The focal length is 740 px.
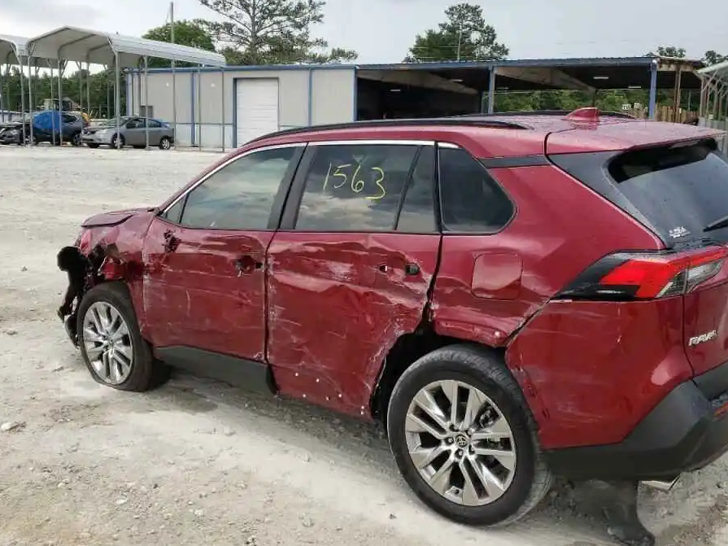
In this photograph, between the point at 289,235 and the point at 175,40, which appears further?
the point at 175,40

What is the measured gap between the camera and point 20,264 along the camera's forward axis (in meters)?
8.19

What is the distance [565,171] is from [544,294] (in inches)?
19.1

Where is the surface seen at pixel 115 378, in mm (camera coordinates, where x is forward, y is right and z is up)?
(4757, -1518, -647)

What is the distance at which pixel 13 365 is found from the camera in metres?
5.14

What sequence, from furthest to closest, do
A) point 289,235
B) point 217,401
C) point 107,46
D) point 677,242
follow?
point 107,46, point 217,401, point 289,235, point 677,242

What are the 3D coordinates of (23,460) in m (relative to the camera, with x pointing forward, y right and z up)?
(3.82, -1.65, -0.91)

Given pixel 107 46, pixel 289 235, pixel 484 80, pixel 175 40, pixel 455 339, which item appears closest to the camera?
pixel 455 339

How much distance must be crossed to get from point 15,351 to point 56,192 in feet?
34.1

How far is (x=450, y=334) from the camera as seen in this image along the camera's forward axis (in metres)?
3.03

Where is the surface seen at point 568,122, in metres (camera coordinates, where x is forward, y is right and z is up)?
(3.24, 0.91, 0.67)

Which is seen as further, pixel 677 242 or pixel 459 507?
pixel 459 507

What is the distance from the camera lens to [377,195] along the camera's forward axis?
3.43 m

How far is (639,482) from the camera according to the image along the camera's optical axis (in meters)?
2.90

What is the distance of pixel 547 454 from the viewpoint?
2.83m

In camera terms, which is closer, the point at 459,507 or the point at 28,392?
the point at 459,507

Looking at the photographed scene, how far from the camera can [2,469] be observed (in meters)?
3.73

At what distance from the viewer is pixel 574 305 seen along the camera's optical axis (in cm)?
267

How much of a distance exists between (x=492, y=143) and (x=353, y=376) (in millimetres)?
1227

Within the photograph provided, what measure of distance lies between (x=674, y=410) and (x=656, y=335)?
27cm

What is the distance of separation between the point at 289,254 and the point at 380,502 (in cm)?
122

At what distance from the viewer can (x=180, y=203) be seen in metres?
4.35

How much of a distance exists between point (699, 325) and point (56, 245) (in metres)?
8.27
